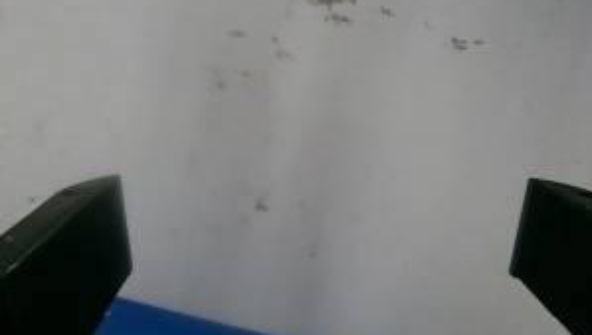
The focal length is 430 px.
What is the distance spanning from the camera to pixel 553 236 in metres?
0.083

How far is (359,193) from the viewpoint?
251 millimetres

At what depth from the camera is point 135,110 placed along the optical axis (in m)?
0.264

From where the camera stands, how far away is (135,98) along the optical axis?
26.3 centimetres

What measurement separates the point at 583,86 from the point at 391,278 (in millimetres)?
147

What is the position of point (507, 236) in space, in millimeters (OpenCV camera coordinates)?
(119, 39, 244)

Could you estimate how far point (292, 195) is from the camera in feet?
0.839

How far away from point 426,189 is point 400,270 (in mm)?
50

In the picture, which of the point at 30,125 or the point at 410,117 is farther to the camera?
the point at 30,125

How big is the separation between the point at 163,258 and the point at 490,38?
23.0 cm

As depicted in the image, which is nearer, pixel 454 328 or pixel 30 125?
pixel 454 328

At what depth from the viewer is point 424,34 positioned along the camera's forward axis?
24.3cm

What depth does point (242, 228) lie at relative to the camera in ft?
0.854

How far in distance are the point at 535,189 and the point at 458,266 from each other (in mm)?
175

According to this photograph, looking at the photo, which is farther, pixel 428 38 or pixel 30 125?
pixel 30 125

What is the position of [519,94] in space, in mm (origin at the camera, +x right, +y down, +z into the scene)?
(121, -40, 239)

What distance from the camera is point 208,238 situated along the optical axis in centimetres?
26.3

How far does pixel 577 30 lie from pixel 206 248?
0.240 metres

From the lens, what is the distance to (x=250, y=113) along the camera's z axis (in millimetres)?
256

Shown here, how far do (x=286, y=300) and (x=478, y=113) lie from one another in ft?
0.506

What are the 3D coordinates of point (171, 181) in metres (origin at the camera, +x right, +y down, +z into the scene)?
(-0.077, 0.009, 0.264)
